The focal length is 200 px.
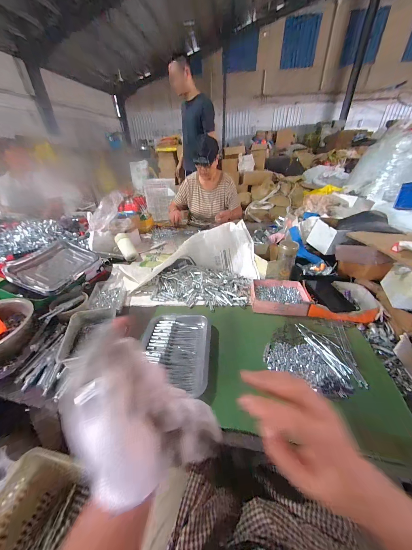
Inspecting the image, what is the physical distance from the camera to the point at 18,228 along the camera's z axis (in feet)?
3.330

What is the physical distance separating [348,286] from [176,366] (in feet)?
2.179

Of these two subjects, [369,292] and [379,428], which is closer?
[379,428]

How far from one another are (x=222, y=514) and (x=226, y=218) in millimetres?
1313

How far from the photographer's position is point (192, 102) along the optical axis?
1.795 m

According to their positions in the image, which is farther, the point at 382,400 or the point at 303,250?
the point at 303,250

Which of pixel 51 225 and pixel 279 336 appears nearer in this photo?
pixel 279 336

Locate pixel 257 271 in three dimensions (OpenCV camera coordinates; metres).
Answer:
(0.215, -0.015, 0.837)

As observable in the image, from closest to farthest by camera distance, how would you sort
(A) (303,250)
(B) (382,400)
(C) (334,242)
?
(B) (382,400)
(C) (334,242)
(A) (303,250)

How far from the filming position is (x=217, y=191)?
60.66 inches

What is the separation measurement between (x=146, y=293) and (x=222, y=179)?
1.160m

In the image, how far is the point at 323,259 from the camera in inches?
30.81

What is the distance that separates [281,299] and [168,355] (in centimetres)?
42.0

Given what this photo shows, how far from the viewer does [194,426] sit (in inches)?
7.75

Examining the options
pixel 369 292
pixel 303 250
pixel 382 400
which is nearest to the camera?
pixel 382 400

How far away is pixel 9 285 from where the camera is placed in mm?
670

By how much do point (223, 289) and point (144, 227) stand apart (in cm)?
79.2

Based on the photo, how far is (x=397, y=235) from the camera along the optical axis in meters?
0.667

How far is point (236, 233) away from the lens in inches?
32.95

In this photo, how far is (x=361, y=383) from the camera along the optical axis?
0.466 m

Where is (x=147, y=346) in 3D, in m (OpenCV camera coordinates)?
(-0.160, 0.197, 0.550)

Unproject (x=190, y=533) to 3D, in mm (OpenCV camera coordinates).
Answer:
(-29, 468, 362)

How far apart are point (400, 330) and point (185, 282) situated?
2.204 feet
